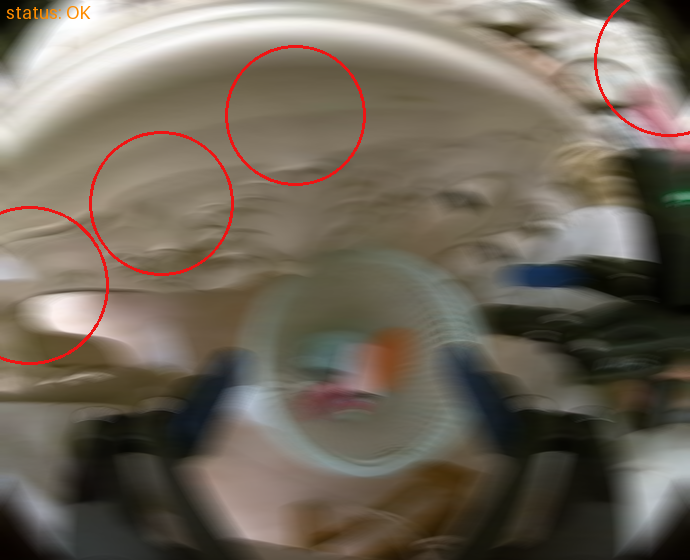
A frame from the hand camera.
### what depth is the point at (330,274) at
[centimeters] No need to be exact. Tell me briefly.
Somewhere near 31 cm.

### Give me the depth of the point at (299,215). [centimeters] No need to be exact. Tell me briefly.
Depth: 16 cm.

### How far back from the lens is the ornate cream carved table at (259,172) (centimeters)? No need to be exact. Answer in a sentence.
I'd estimate 11 cm.

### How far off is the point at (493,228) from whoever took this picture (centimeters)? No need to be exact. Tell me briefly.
38 cm from the camera.

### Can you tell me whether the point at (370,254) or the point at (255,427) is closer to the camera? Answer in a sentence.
The point at (370,254) is the nearer one.

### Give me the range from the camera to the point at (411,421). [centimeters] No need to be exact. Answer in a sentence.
It's roughly 28 cm from the lens.

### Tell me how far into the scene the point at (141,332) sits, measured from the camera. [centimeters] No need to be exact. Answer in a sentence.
I'd estimate 40 cm.

